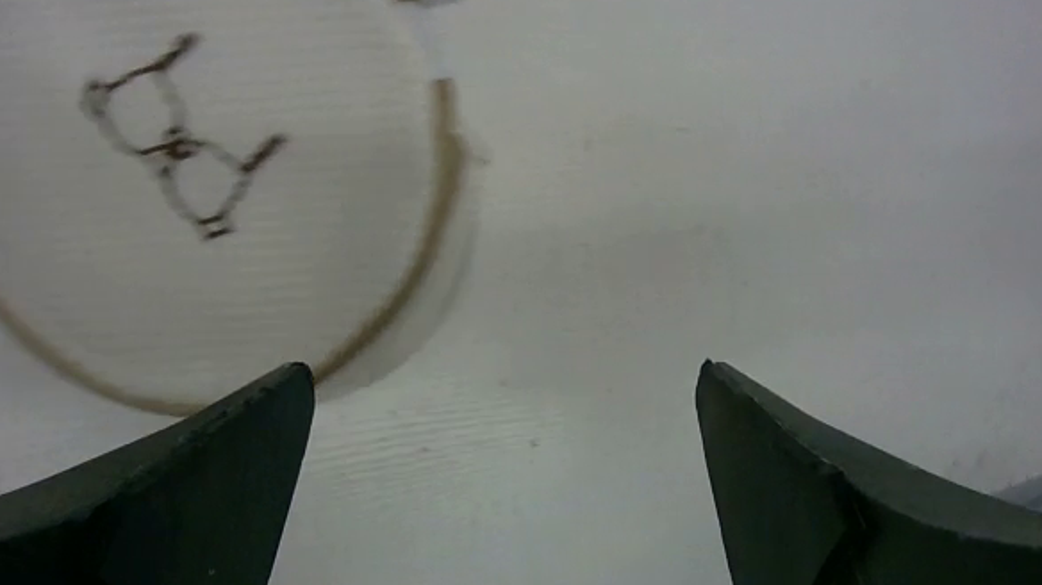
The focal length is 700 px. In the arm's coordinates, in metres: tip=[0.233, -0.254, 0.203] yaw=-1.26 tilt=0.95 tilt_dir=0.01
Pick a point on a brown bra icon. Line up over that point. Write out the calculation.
Brown bra icon: at (177, 147)
Where the gripper would land: (371, 334)
Offset right in the picture ≈ -0.085 m
Offset up in the picture ≈ 0.084 m
Picture right, in the arm's axes = (cos(yaw), sin(yaw)) = (cos(-1.26), sin(-1.26)) = (0.306, -0.952)
Picture up, in the arm's axes = (-sin(yaw), cos(yaw)) = (0.952, 0.306)
Move = offset right × picture right + offset up × picture up = -0.085 × (0.306, -0.952) + 0.084 × (0.952, 0.306) = (0.054, 0.107) m
Goal = tip + move = (0.233, -0.254) + (0.054, 0.107) = (0.287, -0.147) m
Length of the move = √(0.054² + 0.107²) = 0.120 m
Lined up to begin with (within 0.02 m)? 0.120 ≥ 0.02, so no
